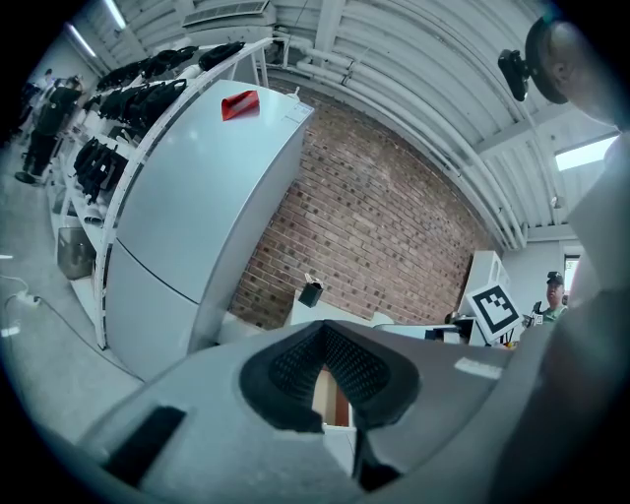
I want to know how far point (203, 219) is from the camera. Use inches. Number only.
15.6

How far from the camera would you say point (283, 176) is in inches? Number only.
27.1

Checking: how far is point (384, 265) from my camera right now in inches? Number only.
46.2

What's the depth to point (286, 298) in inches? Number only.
41.1

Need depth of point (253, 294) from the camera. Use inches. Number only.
39.5

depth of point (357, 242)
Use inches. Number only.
44.9

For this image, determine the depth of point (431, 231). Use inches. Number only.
50.1

